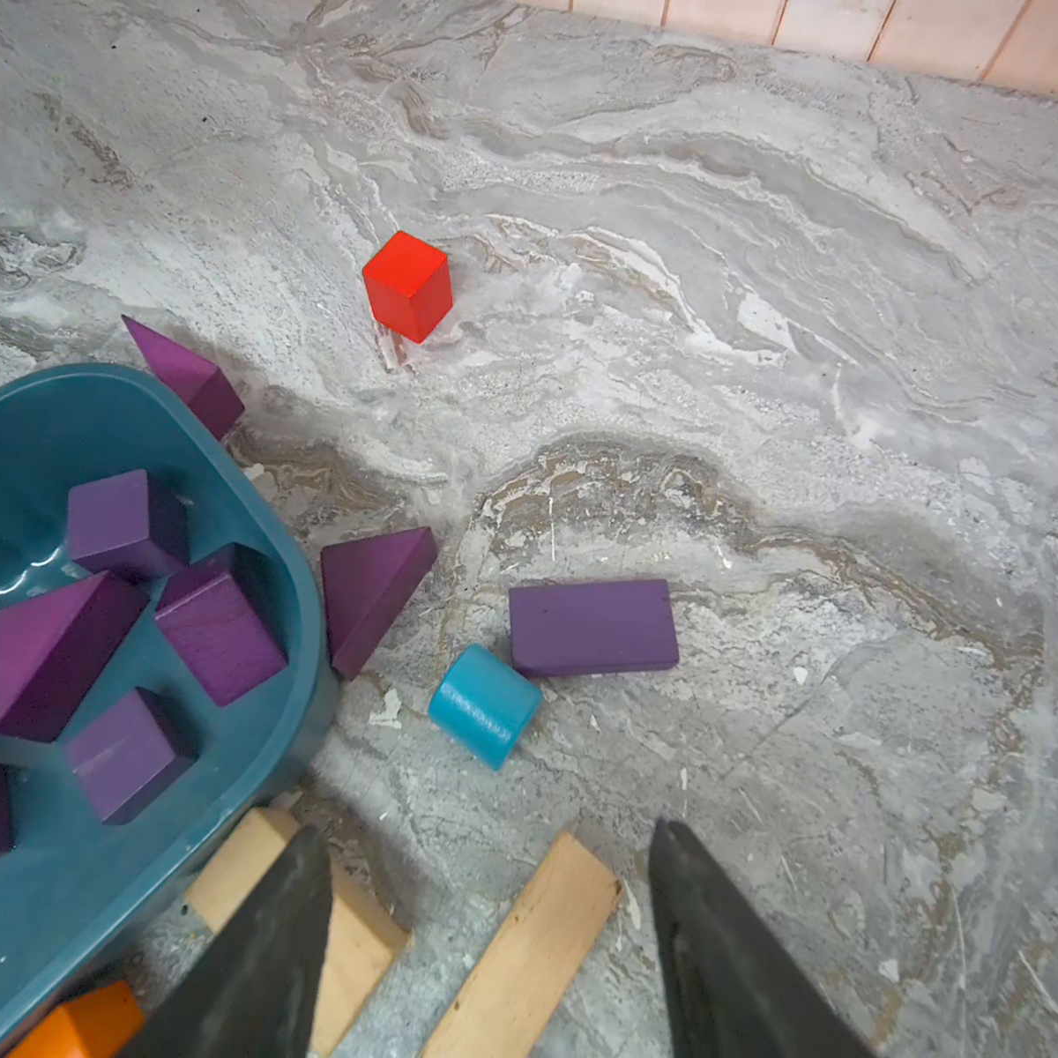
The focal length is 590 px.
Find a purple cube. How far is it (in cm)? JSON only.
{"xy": [128, 755], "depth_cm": 20.7}
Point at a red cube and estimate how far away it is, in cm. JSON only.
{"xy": [410, 292], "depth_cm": 27.0}
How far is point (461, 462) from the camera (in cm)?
26.7
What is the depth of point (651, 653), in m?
0.214
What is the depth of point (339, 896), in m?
0.176
